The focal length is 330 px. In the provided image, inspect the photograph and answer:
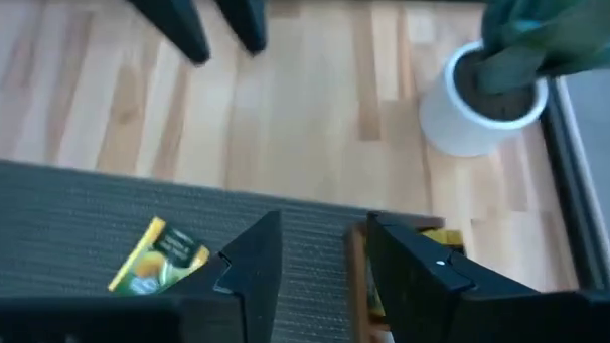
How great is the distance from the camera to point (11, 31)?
0.390m

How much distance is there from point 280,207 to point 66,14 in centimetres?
36.6

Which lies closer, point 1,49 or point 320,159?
point 320,159

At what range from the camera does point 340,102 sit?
14.74 inches

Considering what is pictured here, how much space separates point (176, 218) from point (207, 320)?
0.309m

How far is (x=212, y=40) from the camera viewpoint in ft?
1.298

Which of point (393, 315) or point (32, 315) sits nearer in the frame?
point (32, 315)

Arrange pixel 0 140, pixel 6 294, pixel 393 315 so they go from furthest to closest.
pixel 0 140, pixel 6 294, pixel 393 315

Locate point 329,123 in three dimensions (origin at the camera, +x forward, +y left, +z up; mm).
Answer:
(365, -27, 54)

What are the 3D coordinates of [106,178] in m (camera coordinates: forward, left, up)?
(0.336, 0.207, -0.007)

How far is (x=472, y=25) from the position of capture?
1.365ft

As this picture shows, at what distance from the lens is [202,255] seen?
311 mm

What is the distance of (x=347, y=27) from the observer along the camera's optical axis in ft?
1.342

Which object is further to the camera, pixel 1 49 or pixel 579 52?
pixel 1 49

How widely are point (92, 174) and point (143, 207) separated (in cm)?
6.9

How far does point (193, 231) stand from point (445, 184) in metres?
0.263

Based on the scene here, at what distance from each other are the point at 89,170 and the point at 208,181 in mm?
128

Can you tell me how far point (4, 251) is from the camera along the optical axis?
1.011 feet

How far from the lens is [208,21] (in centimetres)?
40.4

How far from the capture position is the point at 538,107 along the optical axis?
0.295 m

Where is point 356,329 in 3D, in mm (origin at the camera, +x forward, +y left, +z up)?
(294, -47, -143)

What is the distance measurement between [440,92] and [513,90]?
2.52 inches

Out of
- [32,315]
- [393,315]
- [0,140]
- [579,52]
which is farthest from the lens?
[0,140]
